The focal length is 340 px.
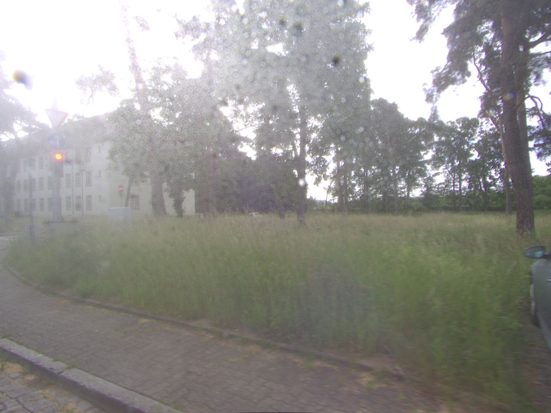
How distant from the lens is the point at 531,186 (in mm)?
10327

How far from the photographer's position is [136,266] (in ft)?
18.7

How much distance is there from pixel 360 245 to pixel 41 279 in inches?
249

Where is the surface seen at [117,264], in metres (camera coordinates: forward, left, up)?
(5.93, 2.77, -0.97)

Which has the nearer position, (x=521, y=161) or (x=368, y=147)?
(x=521, y=161)

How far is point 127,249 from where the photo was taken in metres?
6.22

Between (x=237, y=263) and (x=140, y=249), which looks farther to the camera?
(x=140, y=249)

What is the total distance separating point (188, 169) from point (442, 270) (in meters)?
23.8

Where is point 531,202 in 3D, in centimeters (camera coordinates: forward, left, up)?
(1027, -779, 10)

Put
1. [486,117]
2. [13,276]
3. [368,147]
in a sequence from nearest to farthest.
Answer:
[486,117], [13,276], [368,147]

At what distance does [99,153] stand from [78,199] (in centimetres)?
887

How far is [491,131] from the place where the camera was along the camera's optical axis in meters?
46.6

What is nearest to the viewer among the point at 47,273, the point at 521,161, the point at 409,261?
the point at 409,261

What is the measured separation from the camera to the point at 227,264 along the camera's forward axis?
194 inches

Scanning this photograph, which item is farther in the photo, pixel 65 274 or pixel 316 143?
pixel 316 143

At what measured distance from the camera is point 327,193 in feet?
169

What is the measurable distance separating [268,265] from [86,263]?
3942 mm

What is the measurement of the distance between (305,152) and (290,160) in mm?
1048

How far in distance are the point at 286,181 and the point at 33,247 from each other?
14.9m

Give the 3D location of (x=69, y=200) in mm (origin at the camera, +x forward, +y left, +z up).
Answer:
(55095, 33467, 986)

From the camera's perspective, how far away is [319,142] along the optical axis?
1959 cm

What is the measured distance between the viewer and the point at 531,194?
33.8ft

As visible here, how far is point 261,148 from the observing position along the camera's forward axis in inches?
882
